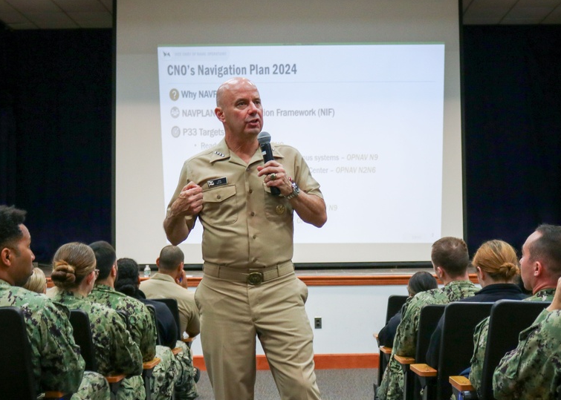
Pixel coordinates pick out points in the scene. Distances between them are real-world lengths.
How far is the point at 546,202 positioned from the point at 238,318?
21.4ft

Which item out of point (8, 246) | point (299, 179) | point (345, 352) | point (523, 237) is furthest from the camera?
point (523, 237)

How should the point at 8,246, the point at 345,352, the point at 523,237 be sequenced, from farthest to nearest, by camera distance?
the point at 523,237, the point at 345,352, the point at 8,246

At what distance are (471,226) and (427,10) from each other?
2.82 metres

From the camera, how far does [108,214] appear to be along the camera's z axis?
8.03 meters

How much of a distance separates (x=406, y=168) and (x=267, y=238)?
4.08 metres

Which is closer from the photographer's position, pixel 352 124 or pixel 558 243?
pixel 558 243

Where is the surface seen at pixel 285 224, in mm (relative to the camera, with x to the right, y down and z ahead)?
(18, 84, 2303)

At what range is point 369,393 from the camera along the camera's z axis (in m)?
4.74

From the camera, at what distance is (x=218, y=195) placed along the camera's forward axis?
7.54 ft

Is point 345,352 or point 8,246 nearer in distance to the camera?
point 8,246

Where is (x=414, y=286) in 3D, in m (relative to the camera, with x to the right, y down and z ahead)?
(0.73, 0.47, 3.66)

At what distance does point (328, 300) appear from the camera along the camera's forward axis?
579 cm

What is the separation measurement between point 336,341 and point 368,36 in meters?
2.75

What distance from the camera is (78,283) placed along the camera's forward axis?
264 centimetres

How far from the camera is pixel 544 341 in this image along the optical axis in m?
1.52

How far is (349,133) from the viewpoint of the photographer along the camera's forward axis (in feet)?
20.2

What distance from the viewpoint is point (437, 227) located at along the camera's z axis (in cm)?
609

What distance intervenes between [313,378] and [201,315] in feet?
1.41

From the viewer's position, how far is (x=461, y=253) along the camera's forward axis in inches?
124

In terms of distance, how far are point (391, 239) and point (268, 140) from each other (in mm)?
3999

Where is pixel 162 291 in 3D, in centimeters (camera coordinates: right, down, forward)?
(-70, 54, 398)

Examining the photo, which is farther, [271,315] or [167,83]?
[167,83]
